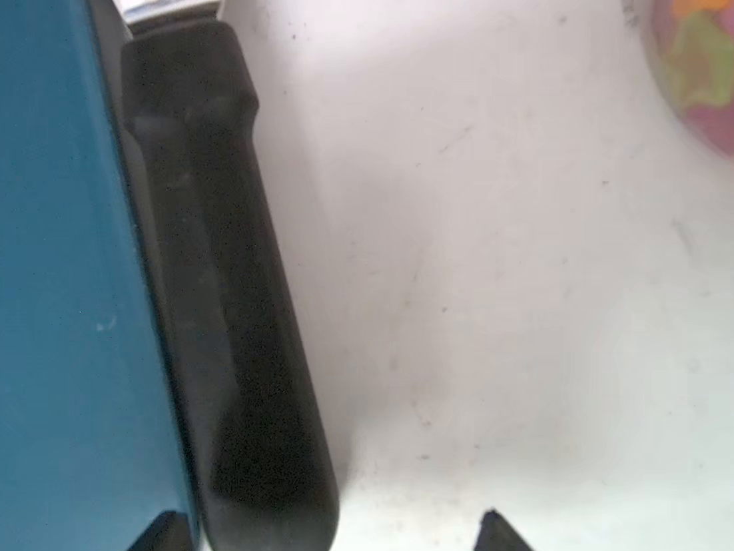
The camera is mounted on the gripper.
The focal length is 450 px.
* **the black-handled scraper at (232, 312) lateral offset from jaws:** left 0.022 metres
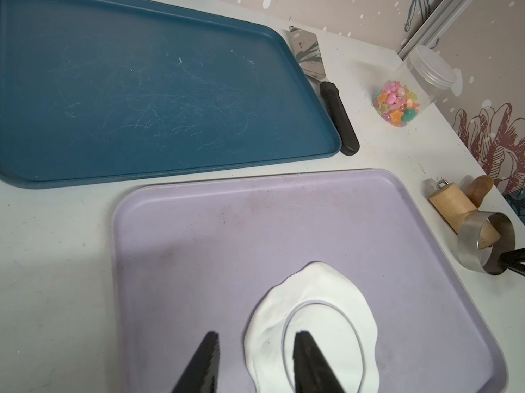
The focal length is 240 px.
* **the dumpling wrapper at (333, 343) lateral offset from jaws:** right 0.069 metres
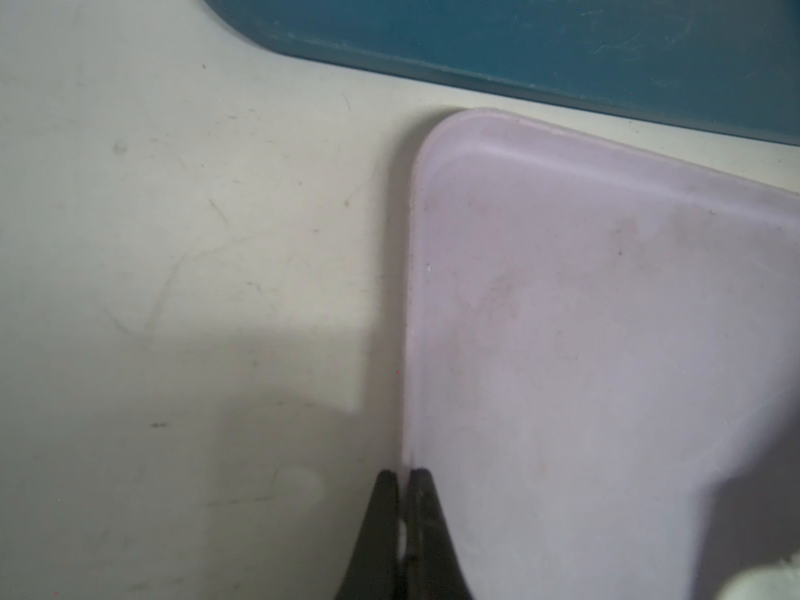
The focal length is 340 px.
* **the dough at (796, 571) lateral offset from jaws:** right 0.143 metres
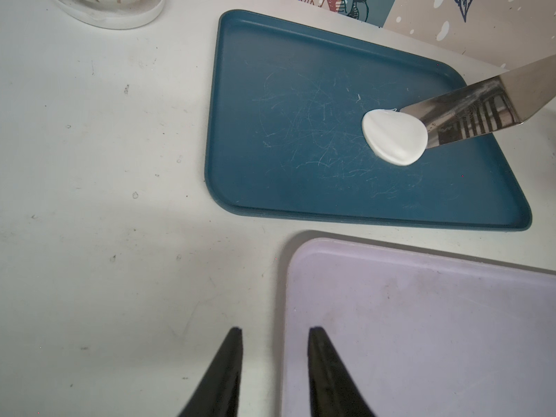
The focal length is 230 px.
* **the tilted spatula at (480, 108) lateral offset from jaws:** right 0.226 metres
